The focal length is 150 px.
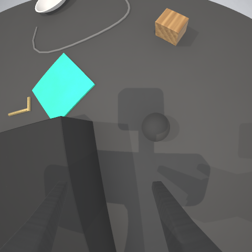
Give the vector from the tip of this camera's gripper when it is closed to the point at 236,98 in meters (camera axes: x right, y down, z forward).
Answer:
(0.152, -0.072, 0.066)

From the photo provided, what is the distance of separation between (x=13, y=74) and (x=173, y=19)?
0.931 ft

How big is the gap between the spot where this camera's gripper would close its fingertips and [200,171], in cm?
12.4

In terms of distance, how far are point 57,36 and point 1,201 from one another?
10.59 inches

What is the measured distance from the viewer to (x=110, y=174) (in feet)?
0.589

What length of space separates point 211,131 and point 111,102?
4.97 inches

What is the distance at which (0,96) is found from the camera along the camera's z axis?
0.224 m

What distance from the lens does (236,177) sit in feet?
0.495

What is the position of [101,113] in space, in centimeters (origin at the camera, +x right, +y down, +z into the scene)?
(-2.9, -1.6, 18.4)

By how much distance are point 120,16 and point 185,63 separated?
0.390 ft

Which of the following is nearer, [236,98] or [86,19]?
[236,98]

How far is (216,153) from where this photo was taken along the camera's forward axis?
0.158 meters

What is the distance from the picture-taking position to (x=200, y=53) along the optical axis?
0.540 ft

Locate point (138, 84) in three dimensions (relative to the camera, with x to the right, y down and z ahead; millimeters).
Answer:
(15, -50, 177)

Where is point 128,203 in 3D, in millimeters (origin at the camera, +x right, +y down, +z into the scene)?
(5, 98, 174)

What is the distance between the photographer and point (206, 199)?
15.7 cm

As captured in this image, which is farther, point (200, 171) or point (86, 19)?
point (86, 19)

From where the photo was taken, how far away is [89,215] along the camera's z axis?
12.9 cm

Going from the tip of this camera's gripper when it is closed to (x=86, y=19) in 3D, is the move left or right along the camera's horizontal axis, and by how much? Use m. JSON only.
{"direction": "left", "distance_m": 0.050}

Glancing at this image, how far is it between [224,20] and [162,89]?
6.40 inches

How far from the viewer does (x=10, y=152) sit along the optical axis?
0.126 m

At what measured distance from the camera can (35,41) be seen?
0.697 feet

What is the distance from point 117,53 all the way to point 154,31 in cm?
6.1
